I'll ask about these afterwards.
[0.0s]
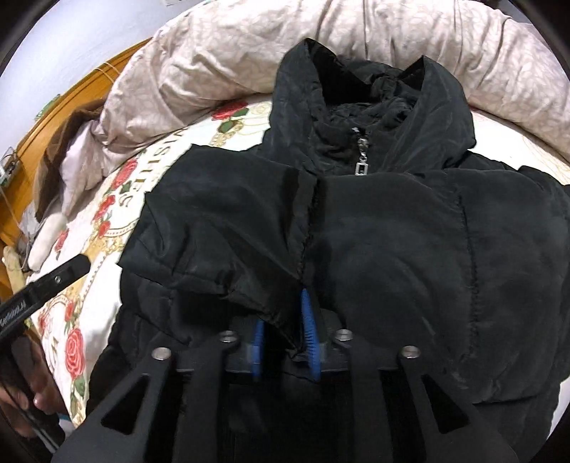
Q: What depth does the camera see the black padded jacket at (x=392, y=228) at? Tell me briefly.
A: Approximately 115mm.
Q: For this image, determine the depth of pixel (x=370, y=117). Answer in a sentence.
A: It's roughly 228mm from the lens.
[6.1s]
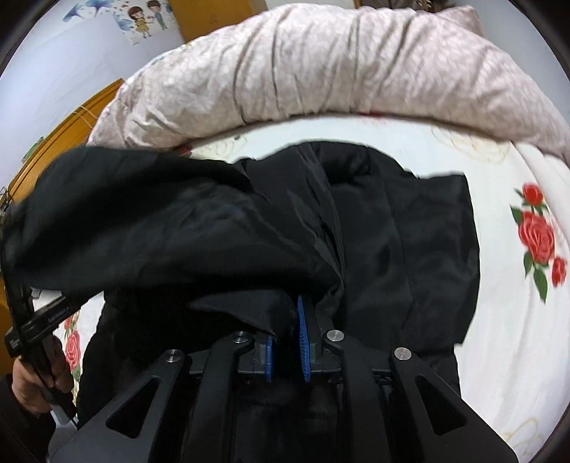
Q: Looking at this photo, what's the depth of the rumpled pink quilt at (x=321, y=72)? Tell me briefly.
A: Depth: 356mm.
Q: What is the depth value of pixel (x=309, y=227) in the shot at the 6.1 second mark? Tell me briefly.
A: 151mm or so.
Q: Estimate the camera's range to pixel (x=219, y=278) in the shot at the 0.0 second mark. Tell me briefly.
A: About 97mm from the camera.
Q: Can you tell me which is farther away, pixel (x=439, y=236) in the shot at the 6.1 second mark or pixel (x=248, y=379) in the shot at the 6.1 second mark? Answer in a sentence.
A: That would be pixel (x=439, y=236) in the shot at the 6.1 second mark.
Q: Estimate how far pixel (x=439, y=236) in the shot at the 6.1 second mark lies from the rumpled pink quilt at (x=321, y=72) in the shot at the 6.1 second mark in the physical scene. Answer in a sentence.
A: The distance is about 411mm.
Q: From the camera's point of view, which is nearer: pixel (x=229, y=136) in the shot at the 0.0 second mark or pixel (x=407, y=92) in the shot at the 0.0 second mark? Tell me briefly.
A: Pixel (x=407, y=92) in the shot at the 0.0 second mark.
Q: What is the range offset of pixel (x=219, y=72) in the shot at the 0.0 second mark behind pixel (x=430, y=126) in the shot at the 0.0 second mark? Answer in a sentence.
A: Depth difference is 191mm.
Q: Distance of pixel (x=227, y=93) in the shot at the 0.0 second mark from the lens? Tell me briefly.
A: 414mm.
